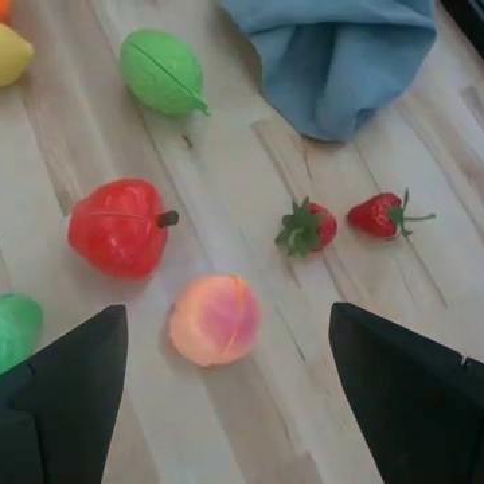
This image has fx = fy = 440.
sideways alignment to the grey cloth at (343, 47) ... 4 inches right.
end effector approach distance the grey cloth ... 10 inches.
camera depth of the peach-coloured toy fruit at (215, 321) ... 9 inches.
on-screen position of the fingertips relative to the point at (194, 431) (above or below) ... Above.
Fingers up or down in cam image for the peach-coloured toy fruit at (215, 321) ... Down.
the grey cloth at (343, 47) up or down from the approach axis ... Up.
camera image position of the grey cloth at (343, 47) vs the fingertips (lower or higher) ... Higher.
